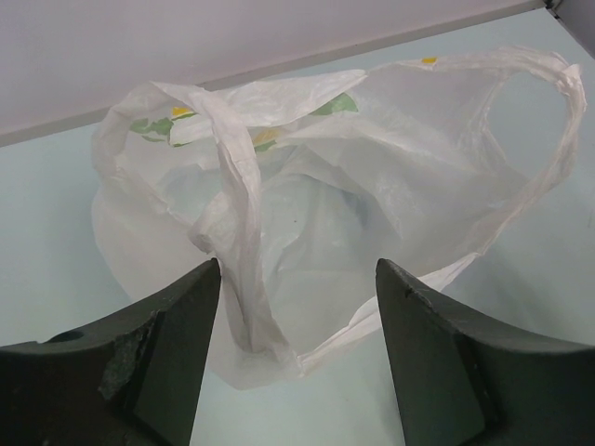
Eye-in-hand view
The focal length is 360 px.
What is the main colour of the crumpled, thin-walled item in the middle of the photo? It is mostly white.
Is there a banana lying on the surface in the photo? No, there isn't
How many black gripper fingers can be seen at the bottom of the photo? Two
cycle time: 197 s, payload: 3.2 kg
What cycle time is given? 197 s
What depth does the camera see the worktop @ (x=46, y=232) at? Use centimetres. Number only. 45
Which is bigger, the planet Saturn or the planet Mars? Saturn is much bigger than Mars.
